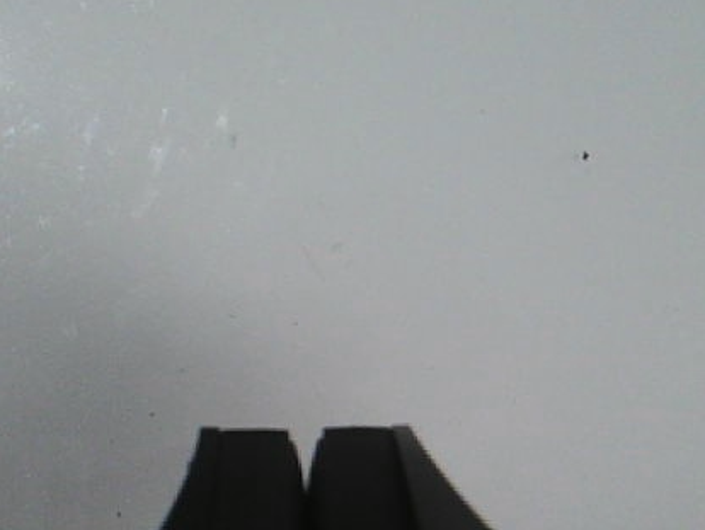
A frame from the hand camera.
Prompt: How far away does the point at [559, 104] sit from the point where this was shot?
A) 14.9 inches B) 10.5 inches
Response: A

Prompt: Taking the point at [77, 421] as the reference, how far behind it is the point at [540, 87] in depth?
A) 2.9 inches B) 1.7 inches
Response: A

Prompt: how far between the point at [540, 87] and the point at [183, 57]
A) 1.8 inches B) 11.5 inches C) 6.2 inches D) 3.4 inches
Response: C

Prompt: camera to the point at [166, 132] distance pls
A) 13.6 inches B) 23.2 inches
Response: A

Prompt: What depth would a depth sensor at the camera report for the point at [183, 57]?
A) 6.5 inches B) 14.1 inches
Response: B

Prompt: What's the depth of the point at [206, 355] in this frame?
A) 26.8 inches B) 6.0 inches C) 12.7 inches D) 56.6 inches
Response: C

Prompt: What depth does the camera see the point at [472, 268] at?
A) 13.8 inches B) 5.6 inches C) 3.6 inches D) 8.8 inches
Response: A

